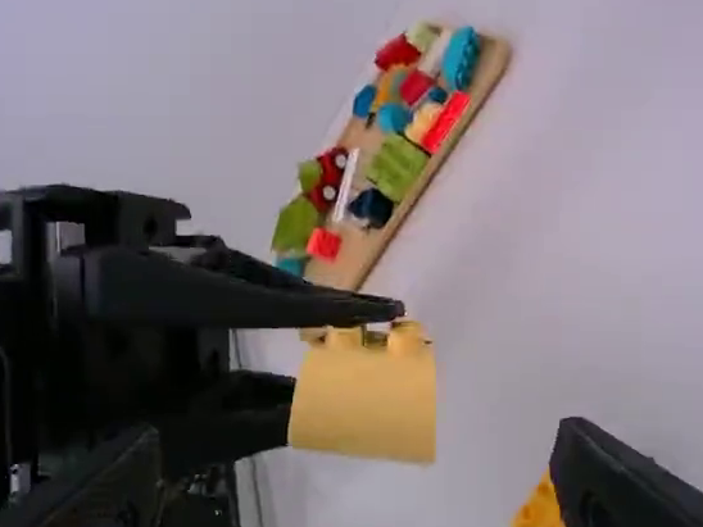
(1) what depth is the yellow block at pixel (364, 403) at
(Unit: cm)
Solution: About 11.2 centimetres.
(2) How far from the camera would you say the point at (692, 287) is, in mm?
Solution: About 256 millimetres.
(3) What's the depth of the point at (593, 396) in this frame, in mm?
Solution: About 279 millimetres.
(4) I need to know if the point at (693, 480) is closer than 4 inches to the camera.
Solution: No.
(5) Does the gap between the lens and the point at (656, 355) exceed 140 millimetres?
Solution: Yes.
